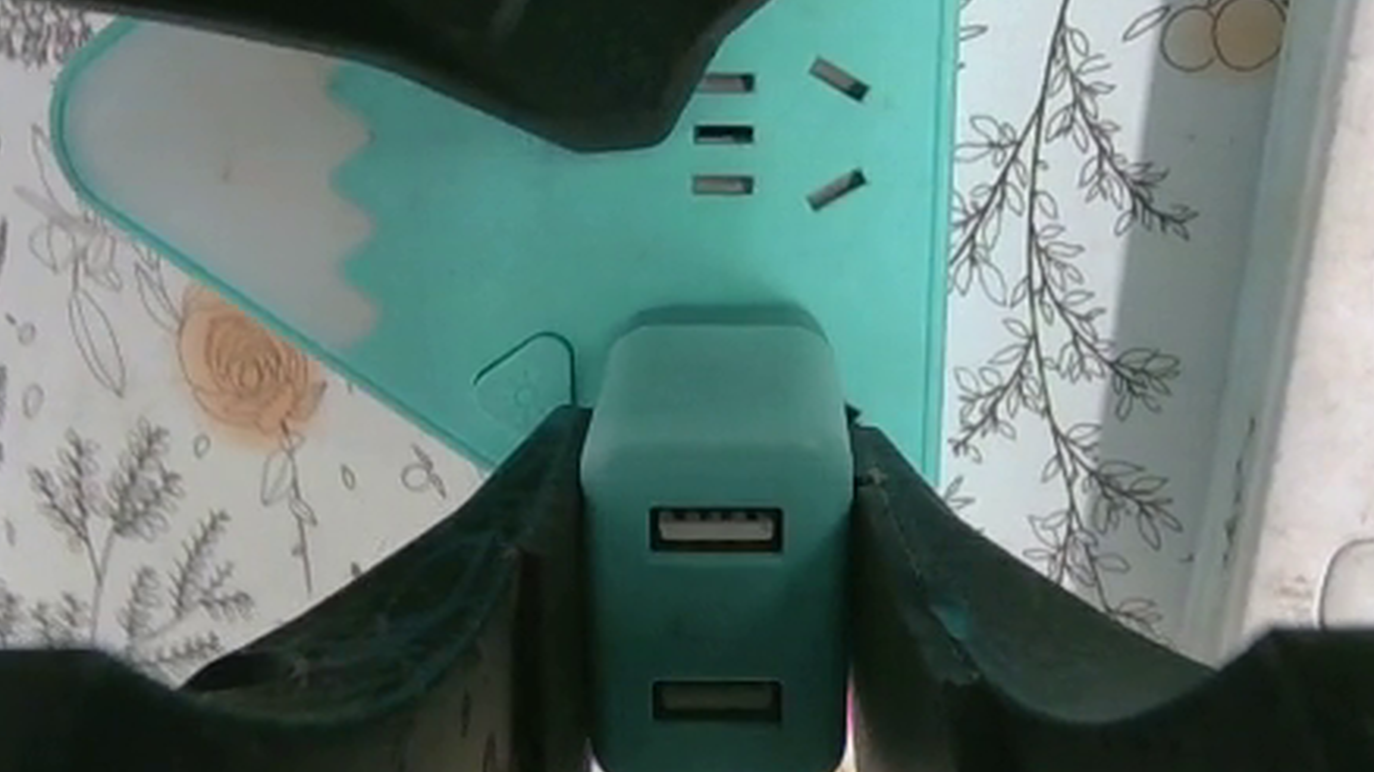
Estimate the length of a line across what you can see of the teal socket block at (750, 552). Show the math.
Actual span ~ 2.5 cm
Edge pixels: (588, 552), (845, 552)
Span in pixels = 845 - 588 = 257 px
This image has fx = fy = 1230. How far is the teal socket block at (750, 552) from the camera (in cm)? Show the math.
Distance from the camera = focal length * actual span / span in pixels = 1230 * 2.5 / 257 = 12.0 cm
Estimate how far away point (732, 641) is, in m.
0.12
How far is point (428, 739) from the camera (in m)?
0.07
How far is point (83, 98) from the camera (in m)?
0.16
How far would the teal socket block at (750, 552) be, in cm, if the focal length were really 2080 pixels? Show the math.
Distance from the camera = focal length * actual span / span in pixels = 2080 * 2.5 / 257 = 20.2 cm
